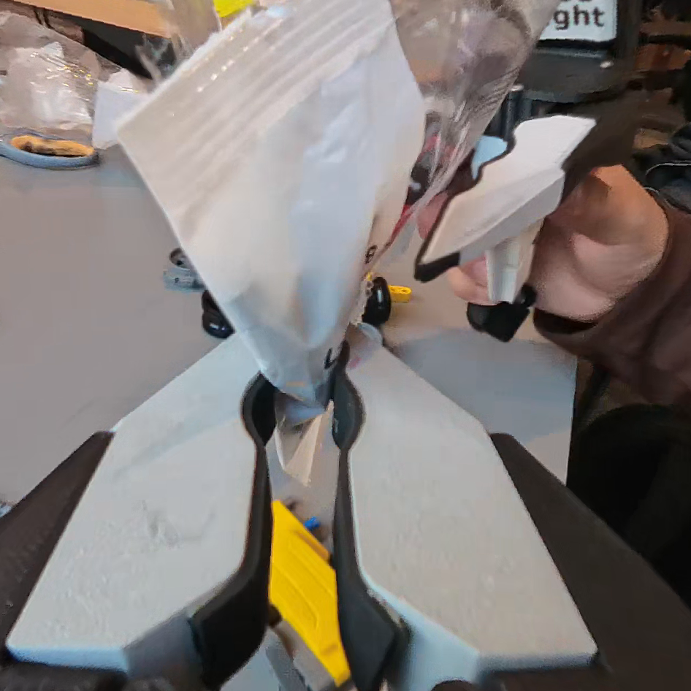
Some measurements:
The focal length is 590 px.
- point column 242, row 488 vs the grey table located at column 76, row 282 nearer camera: point column 242, row 488
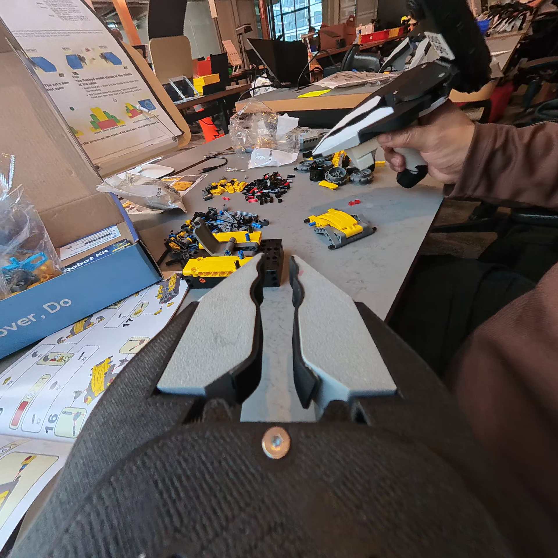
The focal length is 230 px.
- the open instruction booklet located at column 60, row 362 vs point column 110, row 394 nearer camera: point column 110, row 394
